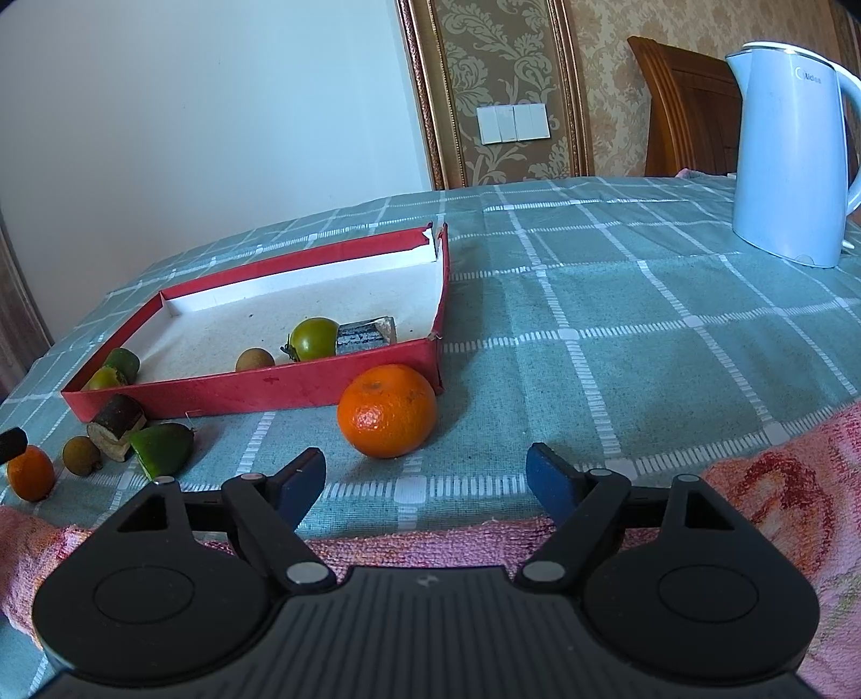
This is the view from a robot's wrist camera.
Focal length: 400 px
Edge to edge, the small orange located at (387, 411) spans 0.04 metres.
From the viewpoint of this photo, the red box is 0.35 metres away.
